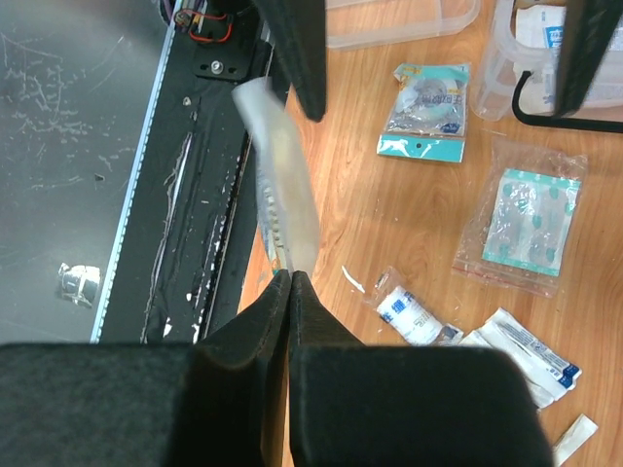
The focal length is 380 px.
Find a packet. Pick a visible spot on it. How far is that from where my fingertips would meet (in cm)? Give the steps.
Where the fingertips would meet: at (292, 280), depth ≈ 14.9 cm
Packet: at (424, 128), depth ≈ 36.0 cm
Forward = object depth − fingertip depth = 36.0 − 14.9 = 21.1 cm
Right of the fingertips ≈ 11.7 cm
Down from the fingertips ≈ -11.7 cm
Distance = √(forward² + right² + down²) = √(21.1² + 11.7² + (-11.7)²) = 26.8 cm
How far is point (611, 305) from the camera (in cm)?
32.4
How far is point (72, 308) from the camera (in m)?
0.440
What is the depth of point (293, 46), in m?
0.121
